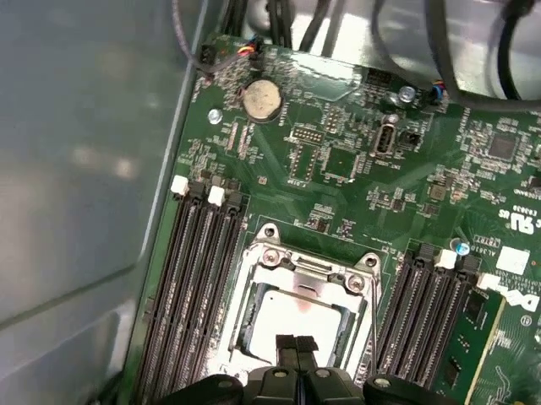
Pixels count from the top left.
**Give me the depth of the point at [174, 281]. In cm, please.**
about 19.2 centimetres

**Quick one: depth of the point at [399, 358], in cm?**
about 17.5 centimetres

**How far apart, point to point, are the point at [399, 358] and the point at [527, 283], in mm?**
about 75 millimetres

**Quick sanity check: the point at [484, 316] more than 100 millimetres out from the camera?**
yes

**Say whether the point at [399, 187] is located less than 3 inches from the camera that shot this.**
no

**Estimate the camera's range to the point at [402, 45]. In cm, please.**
about 18.0 centimetres

